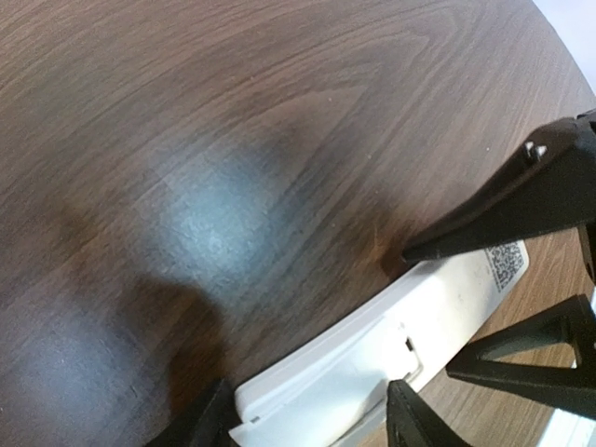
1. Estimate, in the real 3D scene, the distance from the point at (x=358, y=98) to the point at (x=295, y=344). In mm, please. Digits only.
110
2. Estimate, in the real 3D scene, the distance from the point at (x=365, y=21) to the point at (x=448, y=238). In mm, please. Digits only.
133
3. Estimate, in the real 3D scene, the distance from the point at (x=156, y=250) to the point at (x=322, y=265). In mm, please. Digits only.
60
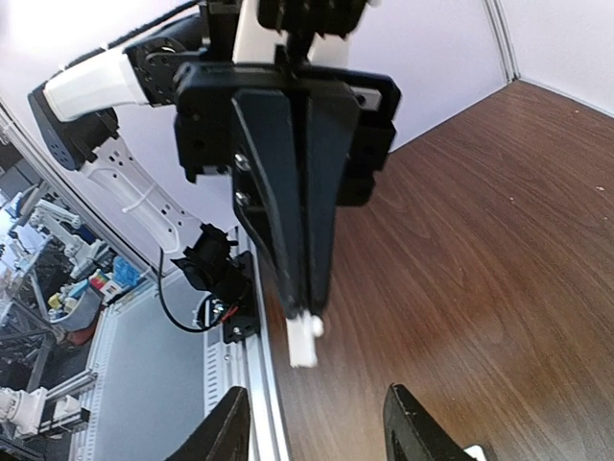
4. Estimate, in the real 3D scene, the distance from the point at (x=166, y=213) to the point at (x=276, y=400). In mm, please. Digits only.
294
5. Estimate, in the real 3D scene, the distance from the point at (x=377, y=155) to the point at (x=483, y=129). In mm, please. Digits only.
507
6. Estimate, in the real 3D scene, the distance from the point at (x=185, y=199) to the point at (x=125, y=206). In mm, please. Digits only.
265
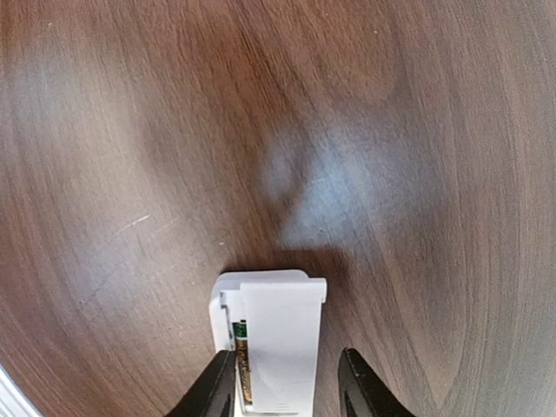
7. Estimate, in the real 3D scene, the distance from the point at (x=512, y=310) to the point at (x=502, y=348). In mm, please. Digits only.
29
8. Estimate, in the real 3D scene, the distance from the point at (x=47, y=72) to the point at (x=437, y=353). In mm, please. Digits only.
225
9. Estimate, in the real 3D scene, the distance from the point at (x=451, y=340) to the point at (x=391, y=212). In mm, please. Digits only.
84
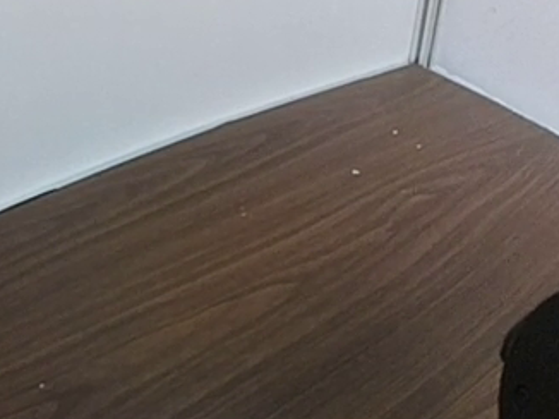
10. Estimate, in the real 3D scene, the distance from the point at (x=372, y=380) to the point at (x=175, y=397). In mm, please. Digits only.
136
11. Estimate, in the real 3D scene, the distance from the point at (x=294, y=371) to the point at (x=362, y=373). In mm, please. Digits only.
49
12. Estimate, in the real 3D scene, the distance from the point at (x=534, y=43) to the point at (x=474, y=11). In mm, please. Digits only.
108
